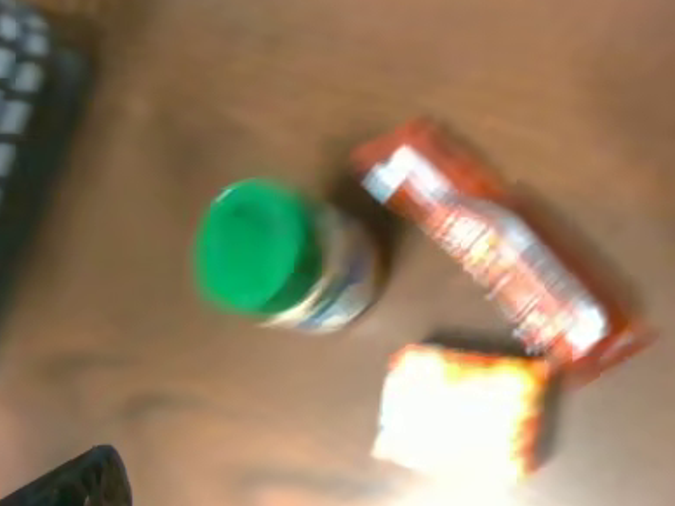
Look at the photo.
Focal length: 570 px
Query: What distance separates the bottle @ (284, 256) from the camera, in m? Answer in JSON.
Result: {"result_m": 0.262}
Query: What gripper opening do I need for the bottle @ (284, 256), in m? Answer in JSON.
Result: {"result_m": 0.065}
